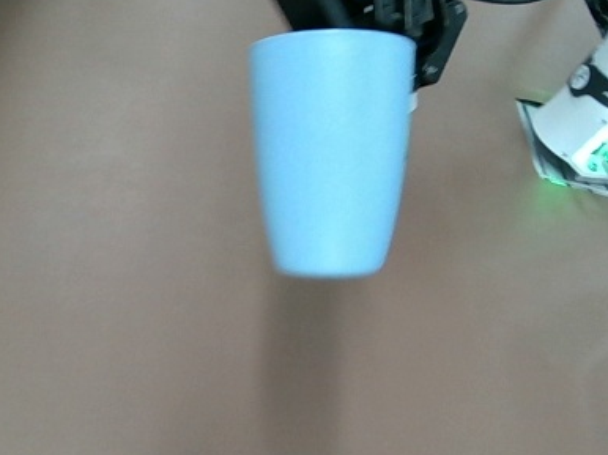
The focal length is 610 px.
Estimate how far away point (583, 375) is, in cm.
74.1
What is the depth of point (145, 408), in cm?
57.4
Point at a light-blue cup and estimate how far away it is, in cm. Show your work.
Location: (329, 88)
Edges: (333, 30), (333, 277)
Apparent size = 277 - 30 = 247 px
Physical size ≈ 11.4 cm
Depth = focal length * physical size / apparent size = 610 * 11.4 / 247 = 28.2 cm
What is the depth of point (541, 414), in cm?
68.9
